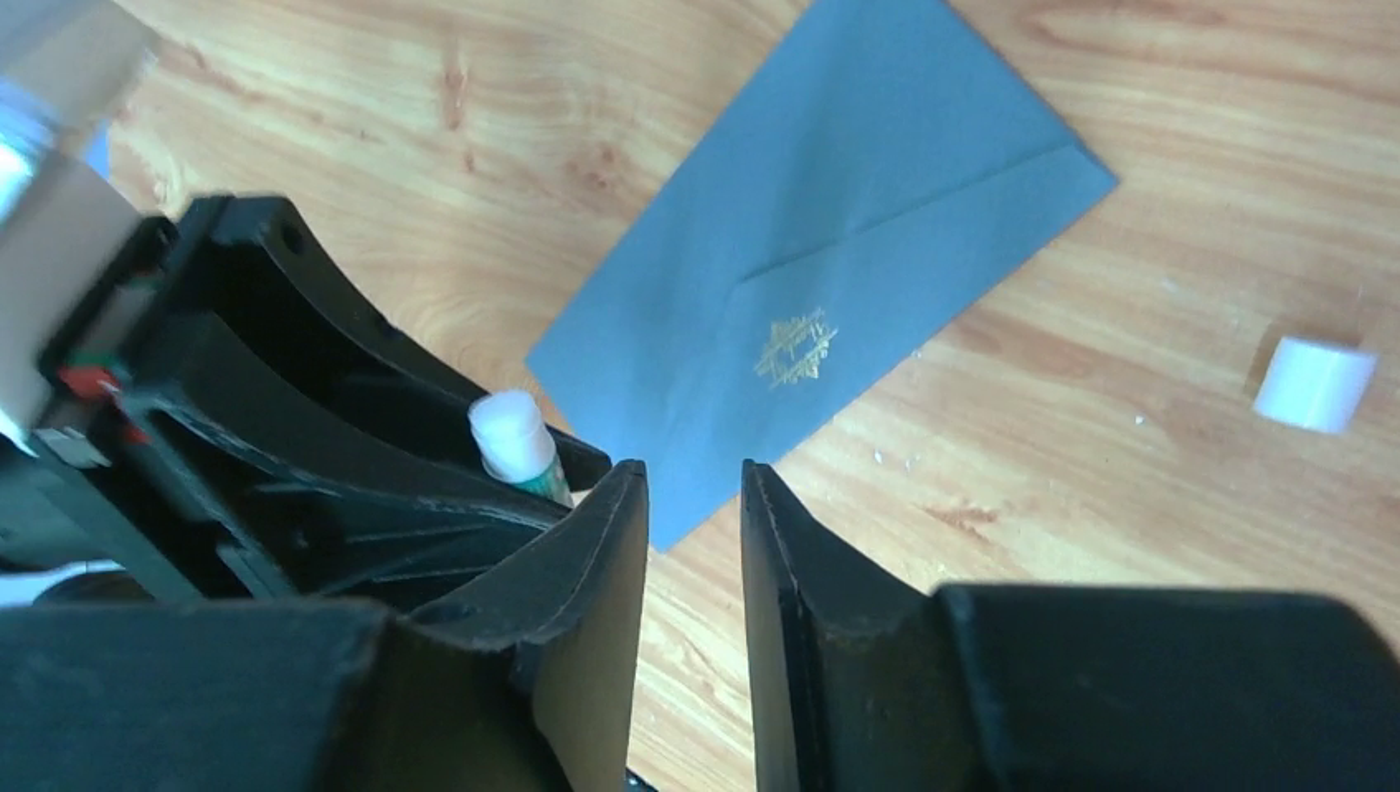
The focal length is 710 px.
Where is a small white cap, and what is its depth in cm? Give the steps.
Location: (1313, 383)
Edges: (1304, 428), (1325, 343)
Size in pixels = sqrt((1325 - 1304)**2 + (428 - 343)**2) = 88 px
Actual size ~ 2.2 cm
Distance from the camera = focal length * actual size / size in pixels = 710 * 2.2 / 88 = 17.8 cm
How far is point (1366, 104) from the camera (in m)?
0.17
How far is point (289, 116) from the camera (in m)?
0.38
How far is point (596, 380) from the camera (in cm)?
31.3
